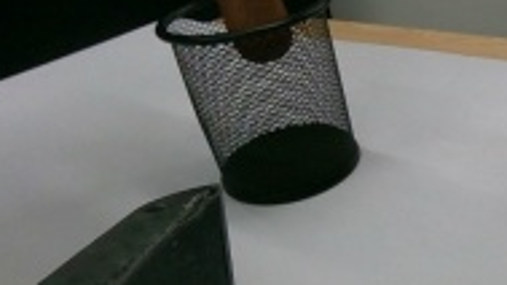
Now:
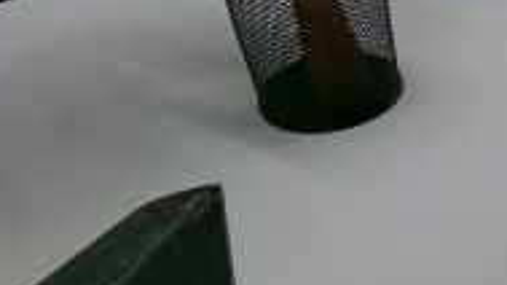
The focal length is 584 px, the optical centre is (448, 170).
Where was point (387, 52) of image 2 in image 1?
[342, 124]
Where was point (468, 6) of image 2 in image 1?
[421, 74]
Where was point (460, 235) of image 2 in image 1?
out of view
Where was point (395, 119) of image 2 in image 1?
[354, 186]
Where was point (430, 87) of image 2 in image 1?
[387, 154]
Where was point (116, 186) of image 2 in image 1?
hidden
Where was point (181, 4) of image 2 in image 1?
[144, 86]
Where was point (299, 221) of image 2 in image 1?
out of view
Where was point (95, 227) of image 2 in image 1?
out of view
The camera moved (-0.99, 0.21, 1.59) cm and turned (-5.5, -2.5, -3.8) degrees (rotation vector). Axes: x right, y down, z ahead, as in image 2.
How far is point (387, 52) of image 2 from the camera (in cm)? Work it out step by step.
In image 1: (342, 124)
Lens distortion: small
Without the rotation = (342, 124) rotated by (5.5, 2.5, 3.8) degrees = (372, 61)
Shift in x = 372 - 387 = -15 px
Pixels from centre = 372 - 448 = -76 px
Depth = (focal length · move right - pixels from centre · move ahead) / shift = (584 · (-0.99) - (-76) · 1.59) / (-15) = (-578.16 - (-120.84)) / (-15) = -457.32 / (-15) = 30.5 cm
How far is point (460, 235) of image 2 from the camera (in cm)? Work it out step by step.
In image 1: out of view, so can't triangulate
Estimated depth ≈ 23.9 cm
